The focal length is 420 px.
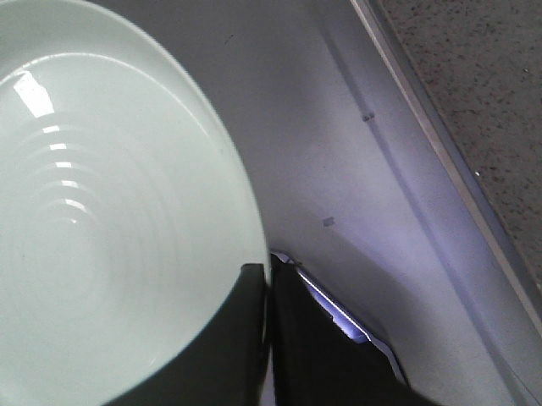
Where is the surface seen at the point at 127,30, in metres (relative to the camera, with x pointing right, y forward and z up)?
(-0.045, 0.132, 0.050)

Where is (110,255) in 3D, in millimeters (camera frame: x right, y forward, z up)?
(-56, 148, -24)

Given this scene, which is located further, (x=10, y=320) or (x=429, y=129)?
(x=429, y=129)

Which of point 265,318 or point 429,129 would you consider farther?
point 429,129

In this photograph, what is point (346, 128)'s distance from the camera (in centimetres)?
117.9

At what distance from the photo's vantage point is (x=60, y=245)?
15.3 centimetres

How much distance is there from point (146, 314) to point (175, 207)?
1.50 inches

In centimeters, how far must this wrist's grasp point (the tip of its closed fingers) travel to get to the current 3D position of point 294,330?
3.9

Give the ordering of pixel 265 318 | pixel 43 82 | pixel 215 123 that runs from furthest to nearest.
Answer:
pixel 43 82 > pixel 215 123 > pixel 265 318

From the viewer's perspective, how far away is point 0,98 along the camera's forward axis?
160mm

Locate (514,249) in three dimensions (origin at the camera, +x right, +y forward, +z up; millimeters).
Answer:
(139, 239, -35)

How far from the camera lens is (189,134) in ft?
0.459

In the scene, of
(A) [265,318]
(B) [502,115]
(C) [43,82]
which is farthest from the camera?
(B) [502,115]

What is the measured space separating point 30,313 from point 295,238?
1.008 m

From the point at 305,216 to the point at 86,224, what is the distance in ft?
3.323

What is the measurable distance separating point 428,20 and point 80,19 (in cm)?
22.3

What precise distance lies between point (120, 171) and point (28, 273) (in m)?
0.055

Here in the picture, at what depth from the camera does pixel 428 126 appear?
26.1cm

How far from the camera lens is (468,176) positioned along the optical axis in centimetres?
25.0

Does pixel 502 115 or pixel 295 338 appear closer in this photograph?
pixel 295 338

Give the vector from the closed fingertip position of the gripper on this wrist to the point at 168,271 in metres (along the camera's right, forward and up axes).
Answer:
(-0.035, 0.022, 0.002)

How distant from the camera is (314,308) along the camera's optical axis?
90 millimetres

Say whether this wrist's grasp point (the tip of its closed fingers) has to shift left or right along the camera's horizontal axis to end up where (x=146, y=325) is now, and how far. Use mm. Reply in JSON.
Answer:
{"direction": "left", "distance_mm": 42}

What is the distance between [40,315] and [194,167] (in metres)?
0.082

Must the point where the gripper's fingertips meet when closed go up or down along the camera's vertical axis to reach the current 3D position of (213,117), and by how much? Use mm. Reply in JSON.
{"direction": "up", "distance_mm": 52}

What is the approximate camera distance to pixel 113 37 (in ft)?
0.457

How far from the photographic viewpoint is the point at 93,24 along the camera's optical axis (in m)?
0.138
